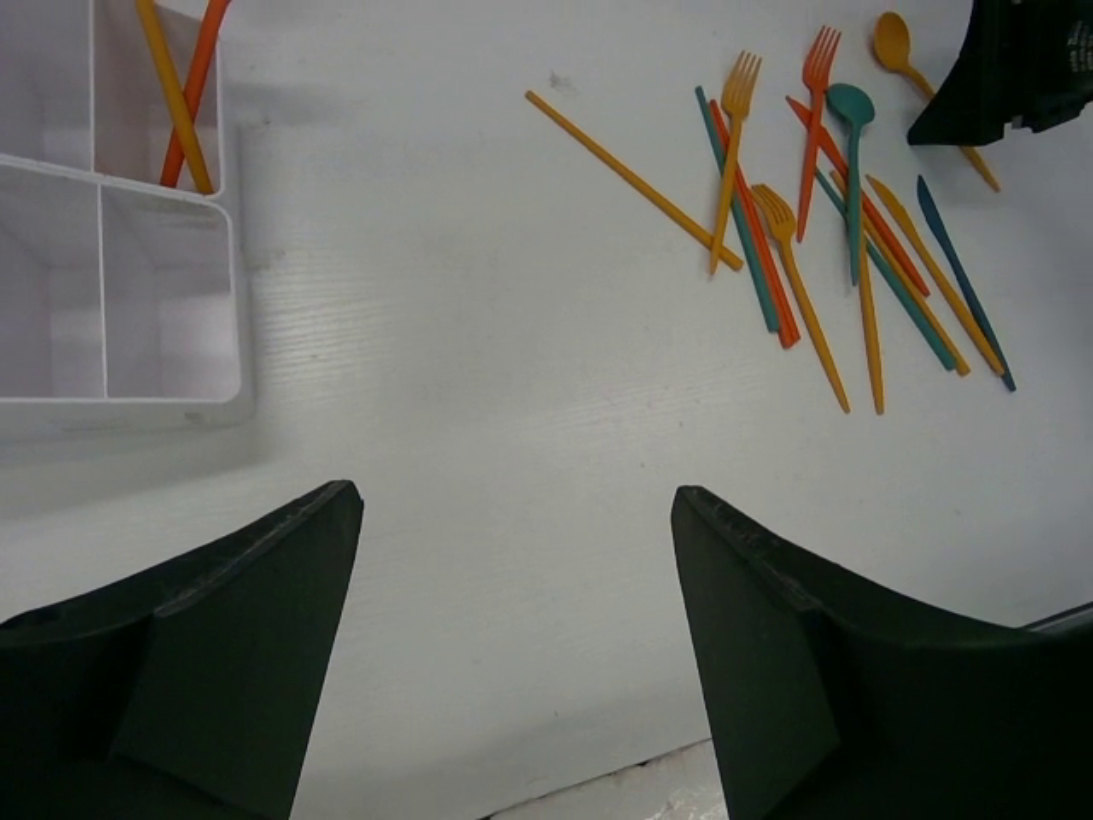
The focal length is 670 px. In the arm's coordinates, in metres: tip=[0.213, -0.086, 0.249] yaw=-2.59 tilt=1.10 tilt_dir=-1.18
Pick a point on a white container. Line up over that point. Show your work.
White container: pixel (123, 289)
Spot straight below the gripper: (399, 527)
Gap right in the picture ≈ -0.133 m
Gap up in the picture ≈ 0.099 m
Picture right, in the arm's axes = (cos(yaw), sin(yaw)) = (cos(-2.59), sin(-2.59)) = (-0.852, -0.524)
Picture up, in the arm's axes = (-sin(yaw), cos(yaw)) = (0.524, -0.852)
Move = gap right · picture right + gap up · picture up = -0.133 · (-0.852, -0.524) + 0.099 · (0.524, -0.852) = (0.165, -0.015) m
Target = tip + move = (0.213, -0.086) + (0.165, -0.015) = (0.378, -0.101) m
Distance to move = √(0.165² + (-0.015)²) = 0.166 m
Lined up to begin with (within 0.02 m)? 0.166 ≥ 0.02, so no
